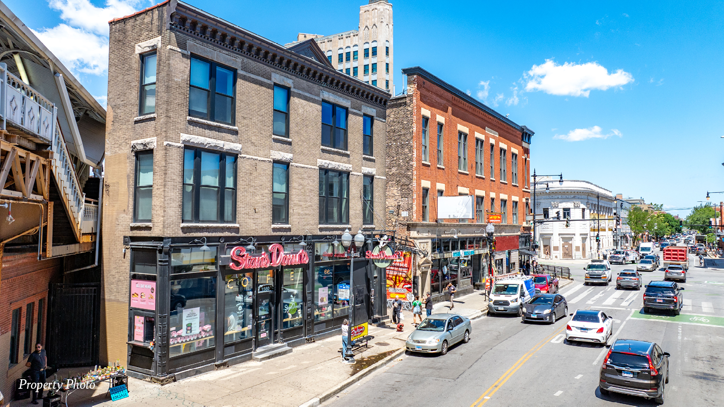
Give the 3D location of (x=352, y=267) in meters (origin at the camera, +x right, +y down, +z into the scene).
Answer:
(-0.39, 2.60, 18.97)

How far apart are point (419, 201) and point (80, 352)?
2052 cm

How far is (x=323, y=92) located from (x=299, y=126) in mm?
2818

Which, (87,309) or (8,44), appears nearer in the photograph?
(8,44)

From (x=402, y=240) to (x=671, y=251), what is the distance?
43.6 meters

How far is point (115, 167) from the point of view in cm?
1775

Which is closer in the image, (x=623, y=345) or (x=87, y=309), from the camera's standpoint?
(x=623, y=345)

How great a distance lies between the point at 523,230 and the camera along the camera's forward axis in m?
49.0

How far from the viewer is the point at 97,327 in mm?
17484

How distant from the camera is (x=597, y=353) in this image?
19219mm

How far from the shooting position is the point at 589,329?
20266 mm

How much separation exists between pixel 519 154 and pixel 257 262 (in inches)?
1453

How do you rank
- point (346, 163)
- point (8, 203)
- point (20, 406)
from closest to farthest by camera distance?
point (8, 203) → point (20, 406) → point (346, 163)

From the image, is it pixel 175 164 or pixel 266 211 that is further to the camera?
pixel 266 211

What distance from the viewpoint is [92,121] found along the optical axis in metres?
22.7

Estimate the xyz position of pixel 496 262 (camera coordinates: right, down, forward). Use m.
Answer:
(12.25, 5.37, 42.41)

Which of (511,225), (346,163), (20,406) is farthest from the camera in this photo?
(511,225)

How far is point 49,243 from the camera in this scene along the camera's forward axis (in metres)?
13.4

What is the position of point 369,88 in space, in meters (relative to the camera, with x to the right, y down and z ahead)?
(0.41, -6.43, 25.92)

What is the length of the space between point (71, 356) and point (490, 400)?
49.2 ft

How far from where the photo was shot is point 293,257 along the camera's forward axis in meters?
20.2

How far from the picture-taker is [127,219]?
17203mm

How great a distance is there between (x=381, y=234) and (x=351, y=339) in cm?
888
